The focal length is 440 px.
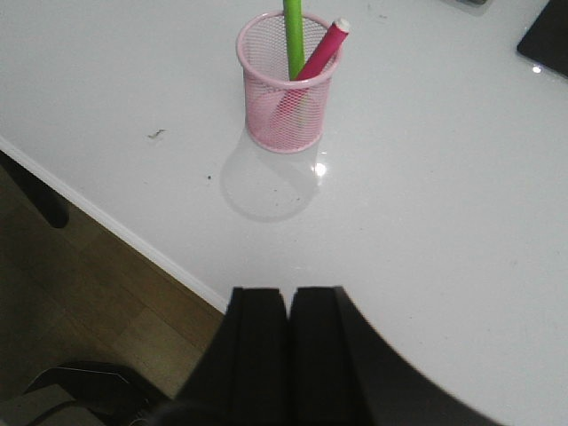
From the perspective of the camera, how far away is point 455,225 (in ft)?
1.33

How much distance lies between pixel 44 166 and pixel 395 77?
375 millimetres

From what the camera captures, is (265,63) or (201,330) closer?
(265,63)

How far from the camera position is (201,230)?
0.40m

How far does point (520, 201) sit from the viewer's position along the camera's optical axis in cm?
42.1

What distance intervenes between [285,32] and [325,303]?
0.33 meters

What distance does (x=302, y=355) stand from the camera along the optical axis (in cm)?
9.0

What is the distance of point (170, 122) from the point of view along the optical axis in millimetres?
451

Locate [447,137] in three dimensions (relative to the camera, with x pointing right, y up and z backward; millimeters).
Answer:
(172, 68, -455)

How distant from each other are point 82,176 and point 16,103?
120 mm

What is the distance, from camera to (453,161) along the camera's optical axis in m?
0.44

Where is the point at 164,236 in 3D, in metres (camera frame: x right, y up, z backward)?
(-0.104, -0.030, -0.391)

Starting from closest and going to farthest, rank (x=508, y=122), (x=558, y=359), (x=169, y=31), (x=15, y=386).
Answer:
(x=558, y=359)
(x=508, y=122)
(x=169, y=31)
(x=15, y=386)

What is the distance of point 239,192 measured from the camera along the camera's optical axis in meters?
0.41

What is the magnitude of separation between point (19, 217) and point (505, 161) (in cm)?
123.6

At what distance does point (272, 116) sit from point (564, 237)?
289mm

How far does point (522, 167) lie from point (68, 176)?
44.2 cm

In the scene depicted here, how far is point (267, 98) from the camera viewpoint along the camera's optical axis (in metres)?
0.37

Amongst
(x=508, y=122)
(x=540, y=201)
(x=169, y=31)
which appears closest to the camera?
(x=540, y=201)

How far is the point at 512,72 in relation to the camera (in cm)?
50.1

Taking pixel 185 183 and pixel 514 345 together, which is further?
pixel 185 183

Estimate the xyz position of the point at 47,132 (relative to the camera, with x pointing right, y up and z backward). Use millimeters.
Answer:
(-233, 70, -439)

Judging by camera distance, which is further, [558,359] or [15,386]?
[15,386]
